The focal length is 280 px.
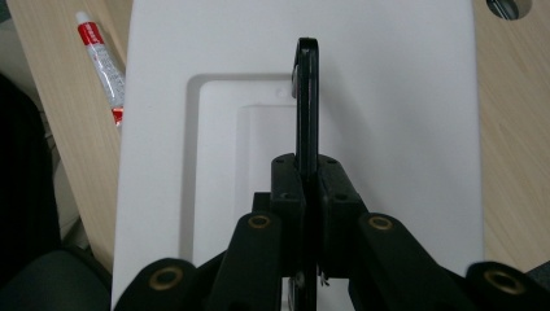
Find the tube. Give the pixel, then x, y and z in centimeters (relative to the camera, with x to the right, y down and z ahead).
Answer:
(104, 66), at (-17.7, -9.2, 29.2)

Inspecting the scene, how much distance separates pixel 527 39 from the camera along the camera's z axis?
30.5 centimetres

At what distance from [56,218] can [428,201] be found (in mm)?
434

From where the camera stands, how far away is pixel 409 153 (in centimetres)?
11.6

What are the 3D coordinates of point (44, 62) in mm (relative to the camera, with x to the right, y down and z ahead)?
(-257, -104, 313)

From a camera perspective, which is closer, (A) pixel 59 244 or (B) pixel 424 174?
(B) pixel 424 174

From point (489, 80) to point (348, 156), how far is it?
11.00 inches

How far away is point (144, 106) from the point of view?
0.125m

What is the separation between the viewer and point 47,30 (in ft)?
1.049

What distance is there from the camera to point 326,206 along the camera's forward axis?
2.80 inches

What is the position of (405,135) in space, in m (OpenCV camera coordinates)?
(0.055, -0.008, 0.118)

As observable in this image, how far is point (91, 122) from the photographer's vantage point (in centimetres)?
30.0

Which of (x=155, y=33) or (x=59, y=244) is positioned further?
(x=59, y=244)

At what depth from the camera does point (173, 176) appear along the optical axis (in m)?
0.119

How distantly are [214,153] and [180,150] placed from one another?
0.57 inches

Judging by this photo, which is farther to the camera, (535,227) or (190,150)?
(535,227)

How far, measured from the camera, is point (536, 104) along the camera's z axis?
295 millimetres

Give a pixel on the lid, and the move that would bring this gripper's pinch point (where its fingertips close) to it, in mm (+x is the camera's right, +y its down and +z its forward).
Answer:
[391,117], offset (41, -23, 7)
